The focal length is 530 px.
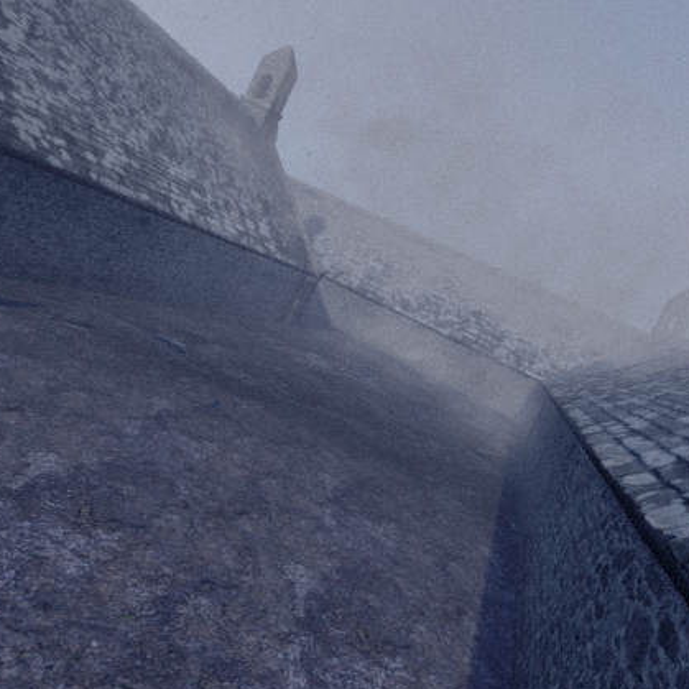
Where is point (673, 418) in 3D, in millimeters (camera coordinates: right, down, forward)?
(4776, 1063, 7238)

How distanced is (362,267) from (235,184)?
656 inches

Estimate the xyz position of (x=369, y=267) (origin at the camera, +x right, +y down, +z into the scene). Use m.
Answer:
(1.94, -5.67, 37.71)

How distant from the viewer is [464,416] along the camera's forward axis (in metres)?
24.3

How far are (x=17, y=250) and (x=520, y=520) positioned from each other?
44.1 feet

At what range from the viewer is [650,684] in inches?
123

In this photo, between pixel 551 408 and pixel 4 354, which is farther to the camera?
pixel 551 408

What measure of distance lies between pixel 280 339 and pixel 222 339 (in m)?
4.91

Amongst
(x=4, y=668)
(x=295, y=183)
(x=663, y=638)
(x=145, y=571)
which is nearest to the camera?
(x=663, y=638)

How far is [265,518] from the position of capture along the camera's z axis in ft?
25.0

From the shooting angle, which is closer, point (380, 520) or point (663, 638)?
point (663, 638)

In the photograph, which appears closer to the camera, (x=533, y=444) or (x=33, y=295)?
(x=33, y=295)

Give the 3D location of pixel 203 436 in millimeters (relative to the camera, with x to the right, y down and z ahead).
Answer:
(-2358, 1541, 9395)

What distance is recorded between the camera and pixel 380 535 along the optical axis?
28.5 feet

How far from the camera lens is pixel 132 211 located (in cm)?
1550

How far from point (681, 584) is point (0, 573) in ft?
17.2

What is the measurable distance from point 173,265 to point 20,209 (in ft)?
18.5

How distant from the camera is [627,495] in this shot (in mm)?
4501

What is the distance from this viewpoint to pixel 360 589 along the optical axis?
22.8 feet

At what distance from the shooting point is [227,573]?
6150 millimetres

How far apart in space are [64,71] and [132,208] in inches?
148

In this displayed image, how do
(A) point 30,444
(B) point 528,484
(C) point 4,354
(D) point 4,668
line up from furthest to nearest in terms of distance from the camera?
1. (B) point 528,484
2. (C) point 4,354
3. (A) point 30,444
4. (D) point 4,668

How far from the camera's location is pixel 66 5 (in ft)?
51.4
